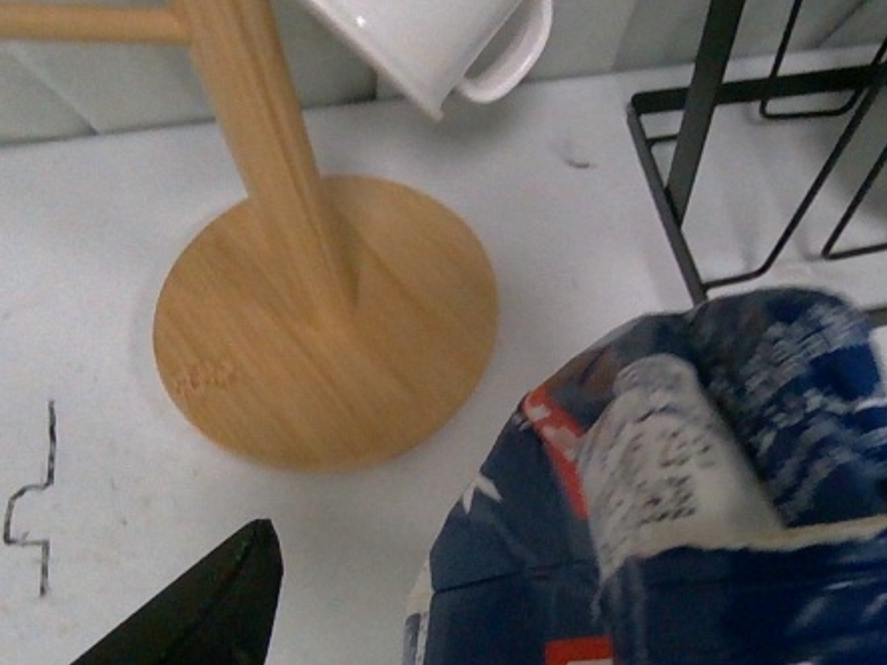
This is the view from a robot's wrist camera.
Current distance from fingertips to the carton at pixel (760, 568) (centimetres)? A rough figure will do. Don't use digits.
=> five centimetres
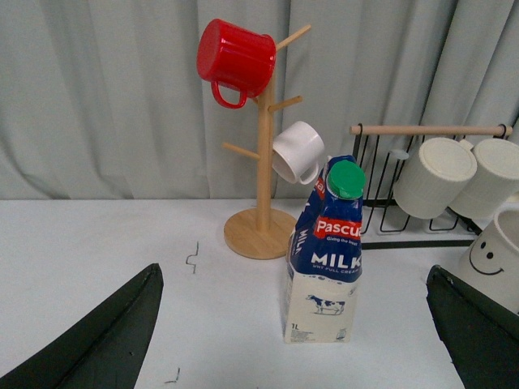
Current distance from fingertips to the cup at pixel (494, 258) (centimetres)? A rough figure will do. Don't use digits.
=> thirty-six centimetres
